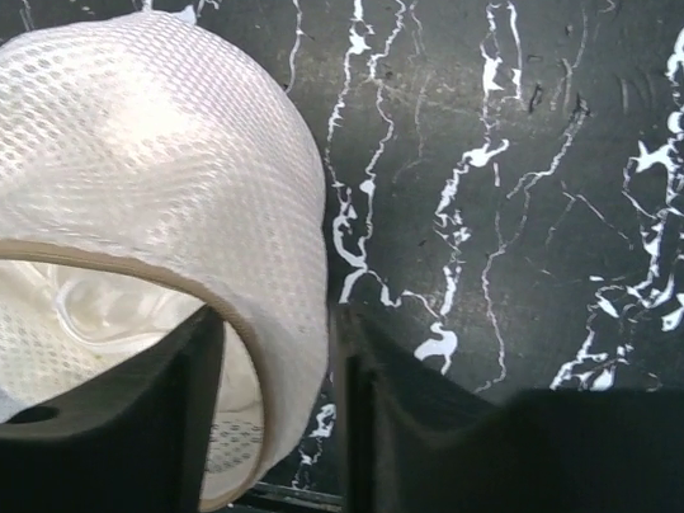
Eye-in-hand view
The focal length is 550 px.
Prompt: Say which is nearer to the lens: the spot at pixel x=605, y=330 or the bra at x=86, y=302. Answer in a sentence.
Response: Of the spot at pixel x=605, y=330 and the bra at x=86, y=302, the camera is closer to the bra at x=86, y=302.

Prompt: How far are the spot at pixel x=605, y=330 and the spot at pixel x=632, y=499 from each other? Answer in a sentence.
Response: In the real scene, the spot at pixel x=605, y=330 and the spot at pixel x=632, y=499 are separated by 28.5 centimetres, point to point.

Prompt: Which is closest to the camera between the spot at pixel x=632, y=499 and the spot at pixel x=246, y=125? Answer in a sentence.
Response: Between the spot at pixel x=632, y=499 and the spot at pixel x=246, y=125, the one that comes first in depth is the spot at pixel x=632, y=499.

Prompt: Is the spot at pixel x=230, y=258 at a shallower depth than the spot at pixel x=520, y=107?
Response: yep

